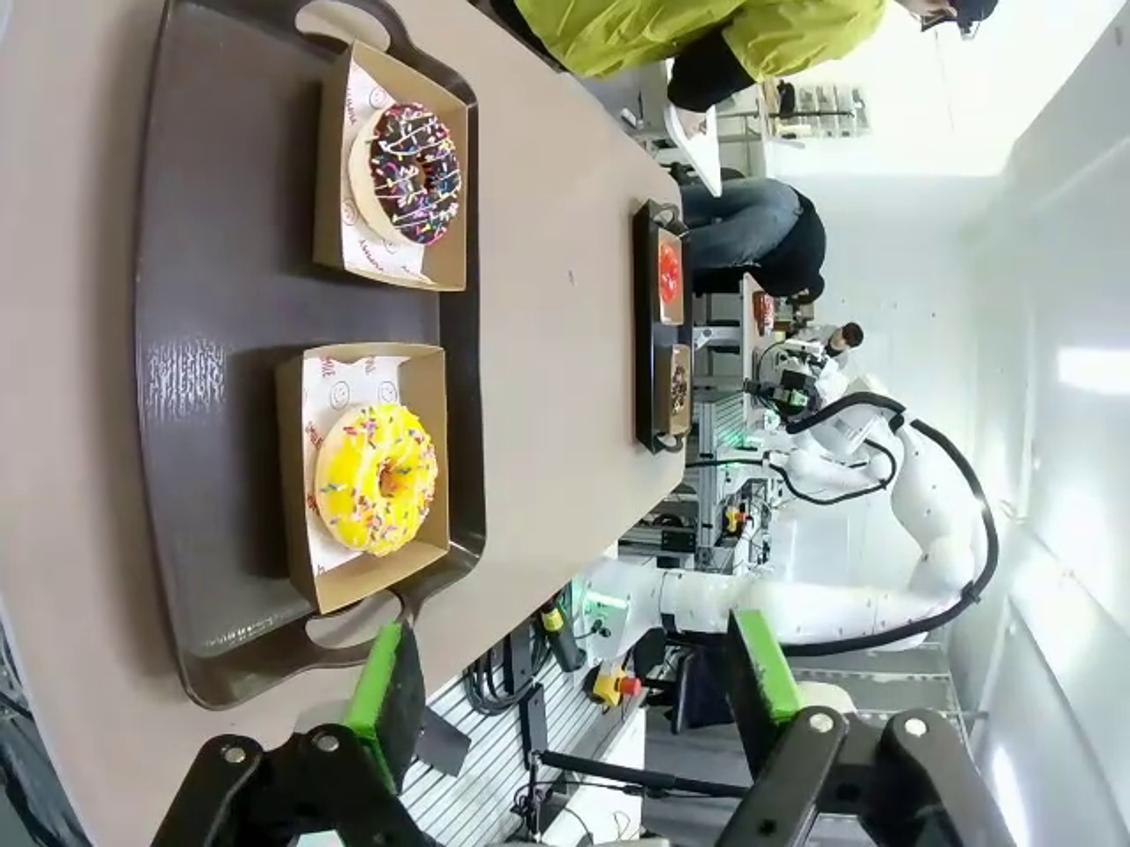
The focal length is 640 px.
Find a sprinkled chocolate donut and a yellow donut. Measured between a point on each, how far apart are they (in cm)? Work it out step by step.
Sprinkled chocolate donut: at (415, 172), depth ≈ 36.8 cm
Yellow donut: at (375, 479), depth ≈ 36.2 cm
Gap in the image plane ≈ 19.0 cm
Depth gap = 36.8 - 36.2 = 0.6 cm
Straight-line distance = √(gap in the image plane² + depth gap²) = √(19.0² + 0.6²) = 19.0 cm
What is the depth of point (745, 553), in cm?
296.0
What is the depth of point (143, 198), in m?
0.241
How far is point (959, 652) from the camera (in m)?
4.424
